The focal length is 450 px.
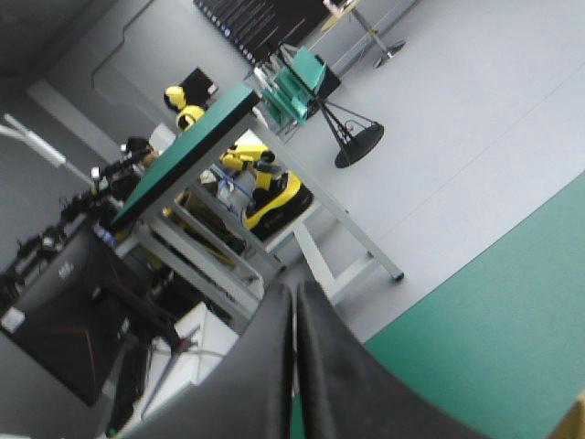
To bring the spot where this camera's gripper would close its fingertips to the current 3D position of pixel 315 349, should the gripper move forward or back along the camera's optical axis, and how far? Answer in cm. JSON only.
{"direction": "back", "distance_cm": 3.7}

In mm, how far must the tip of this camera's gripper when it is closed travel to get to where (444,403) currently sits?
428

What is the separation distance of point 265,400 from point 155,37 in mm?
4630

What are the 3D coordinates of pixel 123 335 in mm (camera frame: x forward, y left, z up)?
(1422, 515, -432)

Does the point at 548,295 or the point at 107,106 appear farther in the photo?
the point at 107,106

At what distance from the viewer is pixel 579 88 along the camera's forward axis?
4.940ft

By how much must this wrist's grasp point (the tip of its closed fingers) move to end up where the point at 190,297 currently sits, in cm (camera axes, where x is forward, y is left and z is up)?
(197.0, 45.5, -43.4)

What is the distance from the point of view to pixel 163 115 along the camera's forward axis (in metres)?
4.465

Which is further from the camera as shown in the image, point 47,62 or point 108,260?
point 47,62

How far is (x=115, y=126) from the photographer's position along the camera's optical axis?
4438 mm

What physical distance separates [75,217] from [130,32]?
3.053 metres

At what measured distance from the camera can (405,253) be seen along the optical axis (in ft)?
4.924

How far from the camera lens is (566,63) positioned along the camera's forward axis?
1.669m

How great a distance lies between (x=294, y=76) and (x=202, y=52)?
170.0 centimetres

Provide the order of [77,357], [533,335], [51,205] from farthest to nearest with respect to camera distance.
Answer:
[51,205] > [77,357] > [533,335]

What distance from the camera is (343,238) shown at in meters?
1.922

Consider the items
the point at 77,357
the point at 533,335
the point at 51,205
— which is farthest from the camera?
the point at 51,205

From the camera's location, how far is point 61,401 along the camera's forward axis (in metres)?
2.152

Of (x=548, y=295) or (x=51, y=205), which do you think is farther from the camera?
(x=51, y=205)

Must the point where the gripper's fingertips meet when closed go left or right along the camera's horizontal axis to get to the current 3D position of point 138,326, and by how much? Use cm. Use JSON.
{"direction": "left", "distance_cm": 48.5}

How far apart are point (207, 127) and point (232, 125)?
0.626ft

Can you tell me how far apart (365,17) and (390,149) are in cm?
244.1

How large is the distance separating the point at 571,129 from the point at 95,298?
154.3 cm

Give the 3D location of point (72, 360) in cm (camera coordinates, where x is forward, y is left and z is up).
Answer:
(126.1, 59.7, -45.3)

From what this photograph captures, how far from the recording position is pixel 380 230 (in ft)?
5.594

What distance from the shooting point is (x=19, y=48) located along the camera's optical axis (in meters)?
3.777

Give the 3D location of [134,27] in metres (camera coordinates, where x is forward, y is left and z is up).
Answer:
(4.225, 1.428, 1.569)
